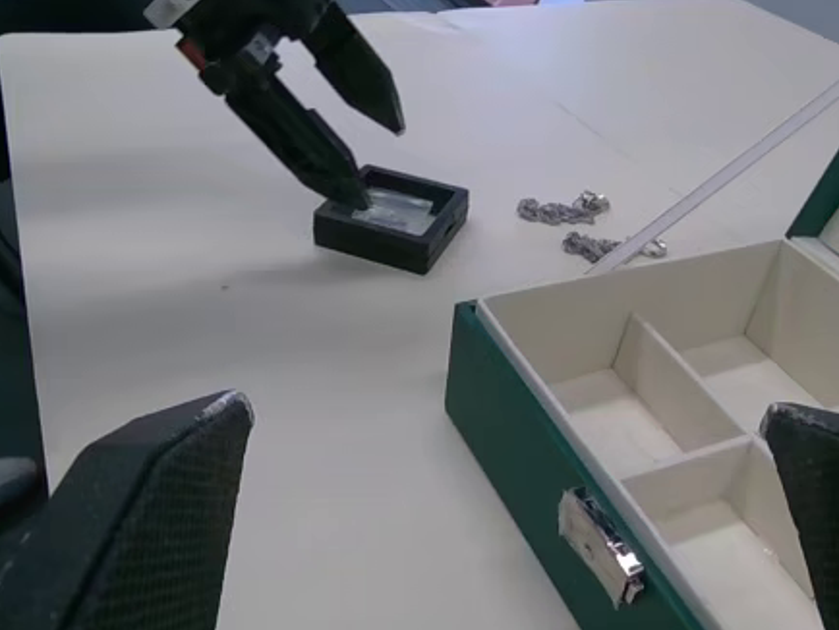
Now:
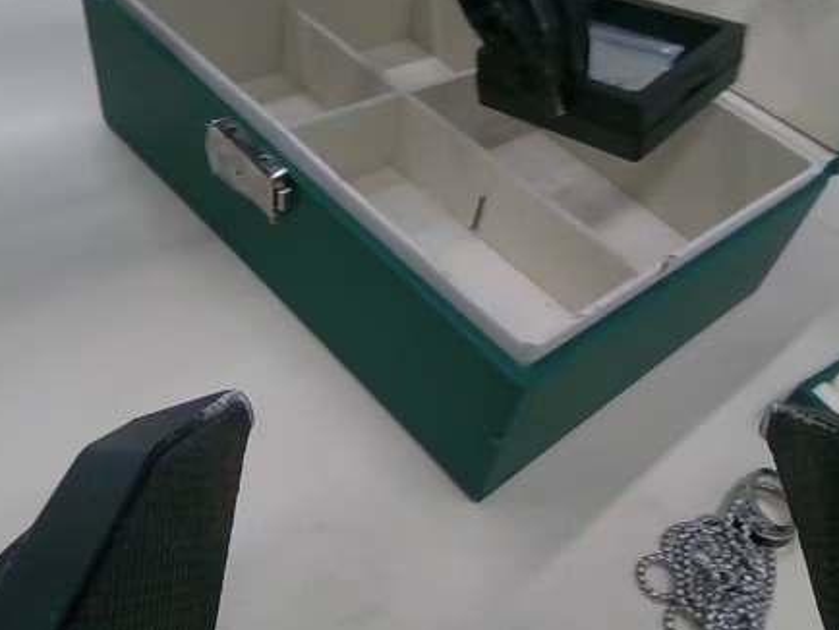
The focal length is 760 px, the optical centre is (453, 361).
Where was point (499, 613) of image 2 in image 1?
out of view
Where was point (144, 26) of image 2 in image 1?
[507, 356]
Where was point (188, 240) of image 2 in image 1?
[511, 567]
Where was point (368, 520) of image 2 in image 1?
out of view
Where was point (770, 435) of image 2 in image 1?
on the gripper
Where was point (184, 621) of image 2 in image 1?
on the gripper
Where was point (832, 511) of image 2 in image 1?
on the gripper
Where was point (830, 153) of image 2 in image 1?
out of view
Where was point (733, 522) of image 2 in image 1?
out of view
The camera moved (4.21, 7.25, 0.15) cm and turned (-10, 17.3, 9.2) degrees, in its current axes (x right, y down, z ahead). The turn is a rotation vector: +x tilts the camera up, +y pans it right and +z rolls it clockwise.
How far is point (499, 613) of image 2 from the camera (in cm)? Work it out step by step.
In image 1: out of view, so can't triangulate
Depth ≈ 20.6 cm
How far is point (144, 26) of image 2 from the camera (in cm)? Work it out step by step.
In image 1: (507, 356)
Lens distortion: small
With the camera's turn undone = (507, 356) rotated by (10, -17.3, -9.2) degrees = (261, 230)
Shift in y = 230 - 26 = 204 px
Pixels from centre = 230 - 361 = -131 px
Depth = (focal length * move down - pixels from centre * move ahead) / shift = (760 * 7.25 - (-131) * 0.15) / 204 = (5510 - (-19.65)) / 204 = 5529.65 / 204 = 27.1 cm
